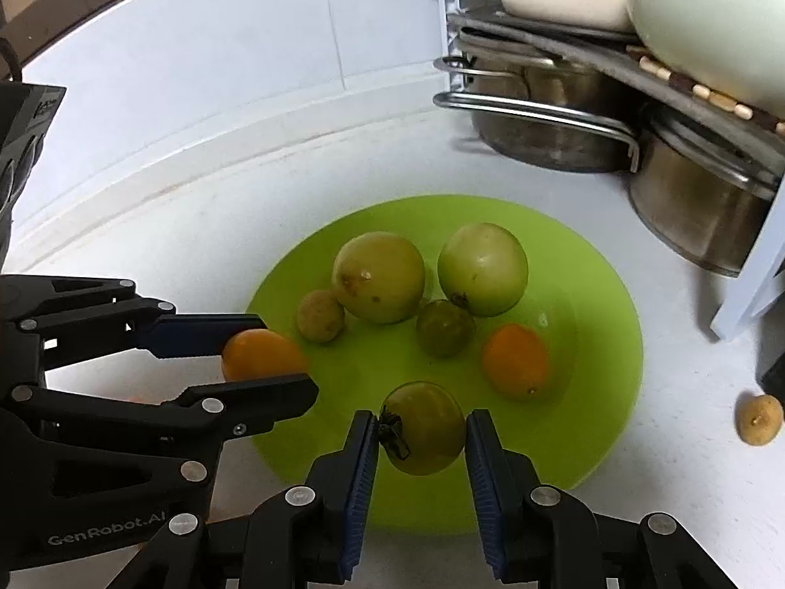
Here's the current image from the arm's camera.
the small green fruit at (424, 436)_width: 2.5 centimetres
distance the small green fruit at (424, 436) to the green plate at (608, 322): 13.6 centimetres
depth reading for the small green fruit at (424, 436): 10.9 centimetres
